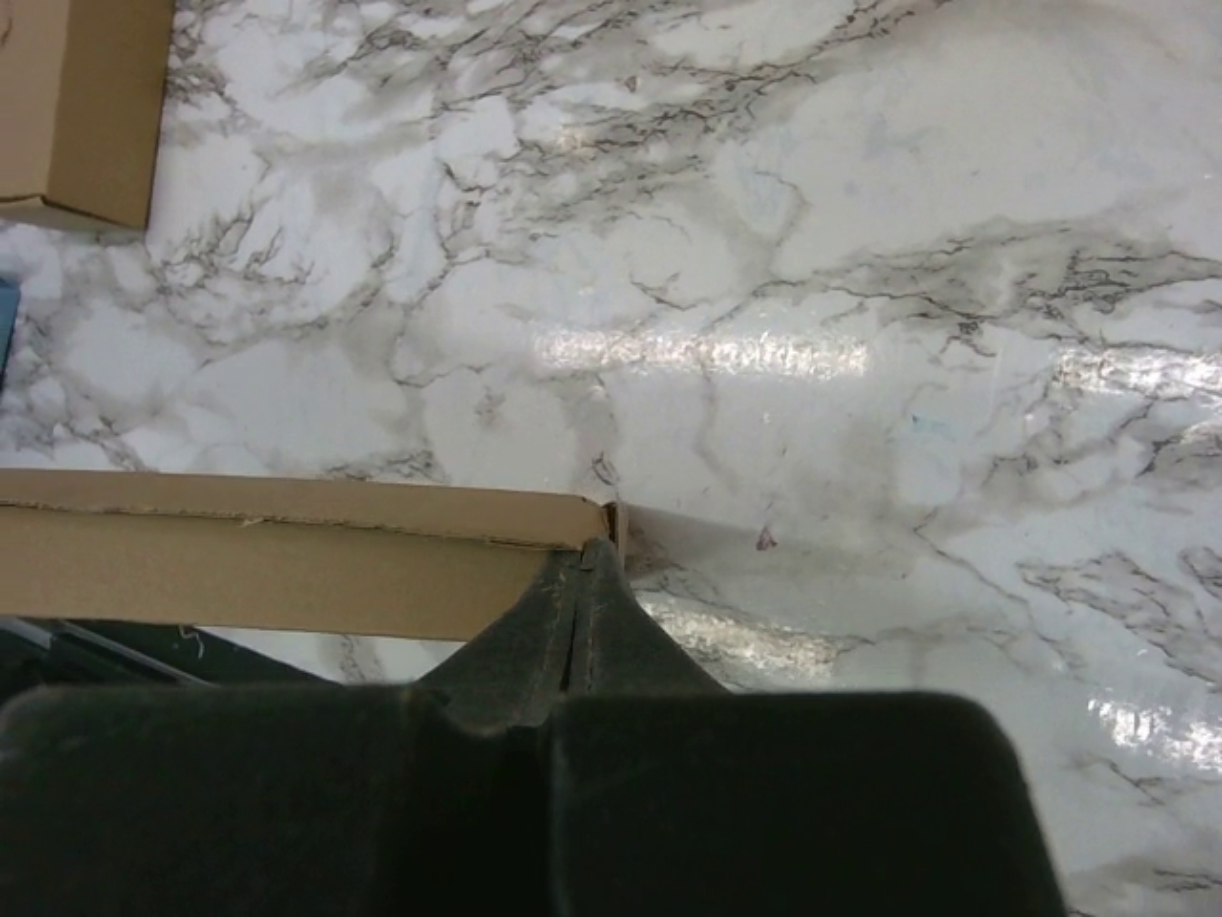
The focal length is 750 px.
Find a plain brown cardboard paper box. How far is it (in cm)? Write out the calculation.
Position in the image: (107, 545)
Edge pixels: (305, 629), (313, 482)
Size in pixels = √((313 − 305)² + (629 − 482)²) = 147 px
Actual size ≈ 3.3 cm
Depth = focal length × actual size ÷ size in pixels = 750 × 3.3 ÷ 147 = 16.8 cm
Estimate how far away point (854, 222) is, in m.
0.252
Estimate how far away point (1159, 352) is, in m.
0.213
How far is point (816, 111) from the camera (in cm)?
25.8
